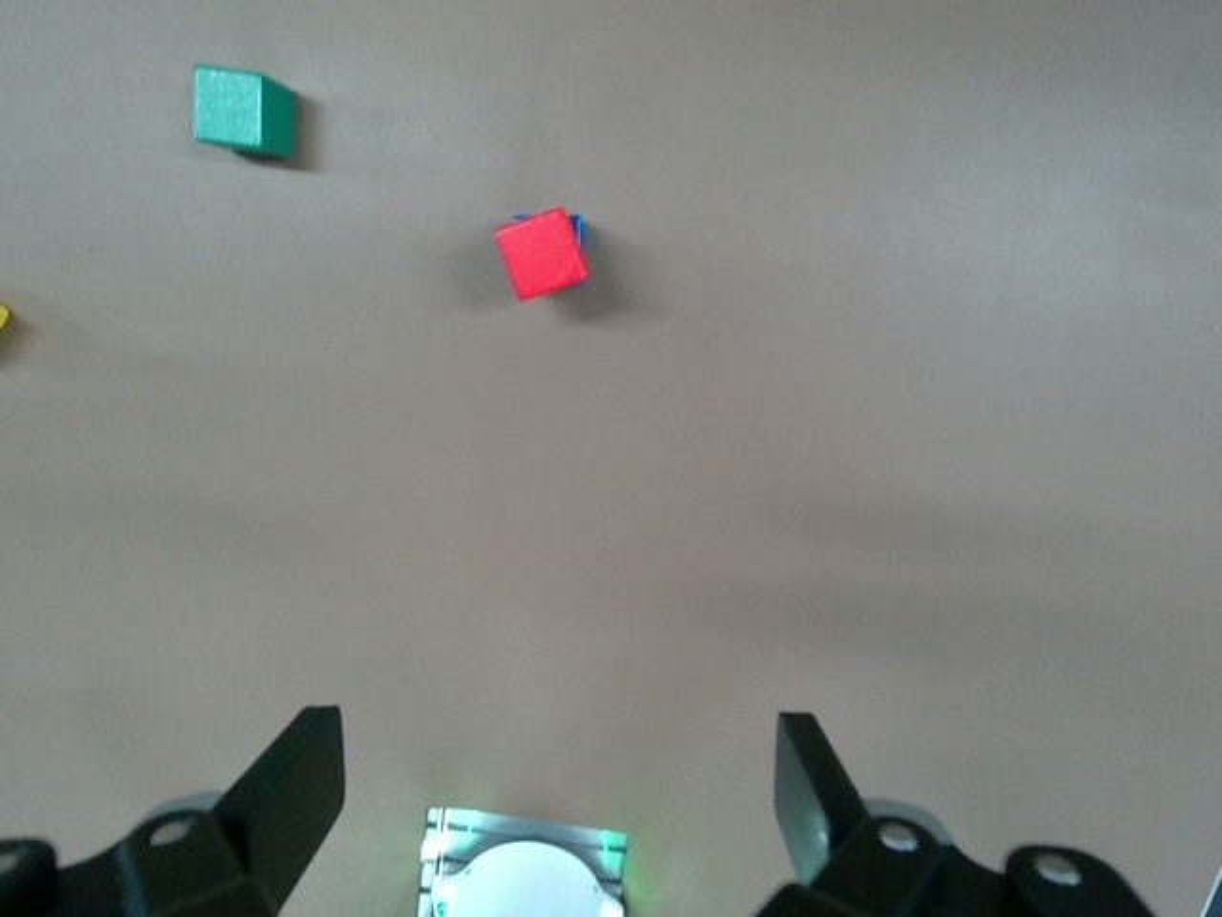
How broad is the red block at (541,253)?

50 millimeters

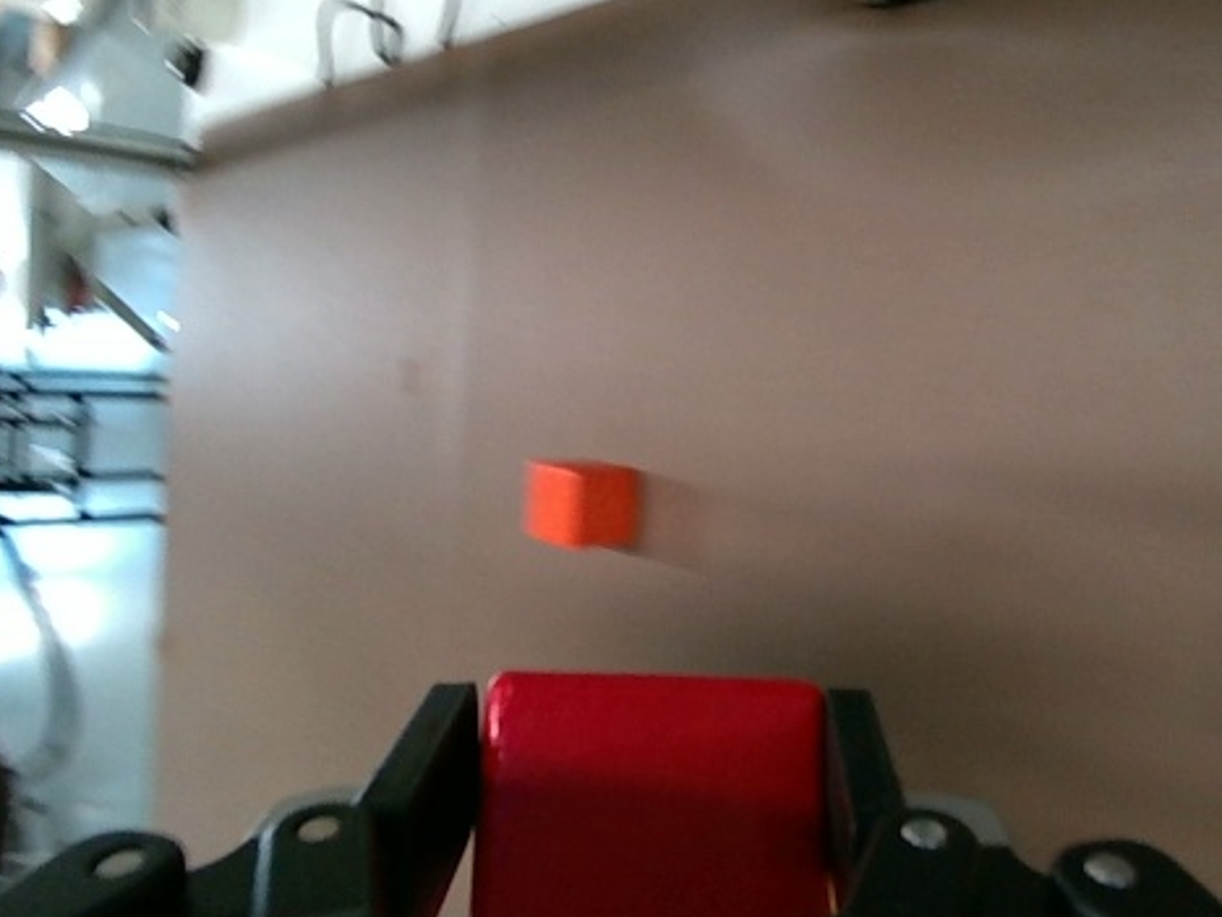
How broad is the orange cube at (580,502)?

73 millimeters

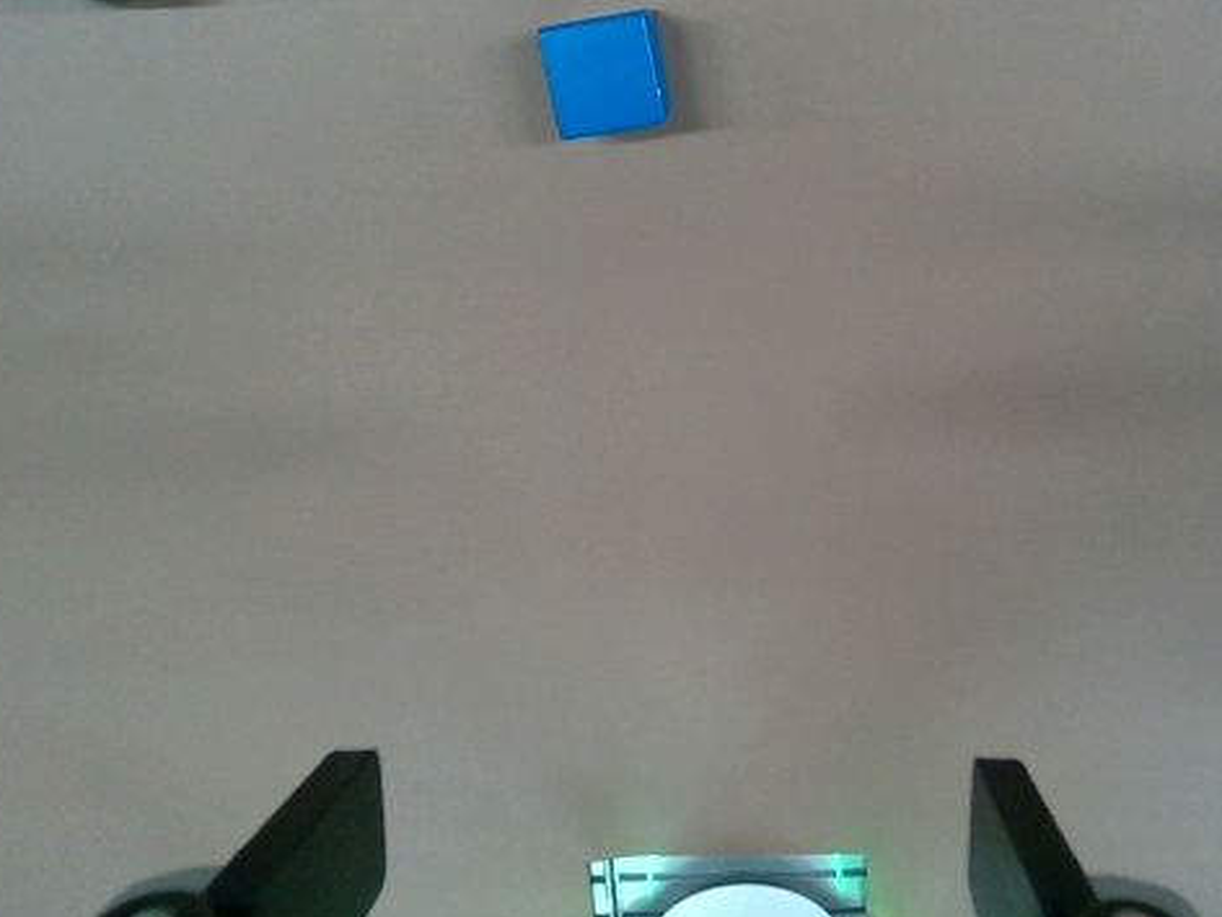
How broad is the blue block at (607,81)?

51 millimeters

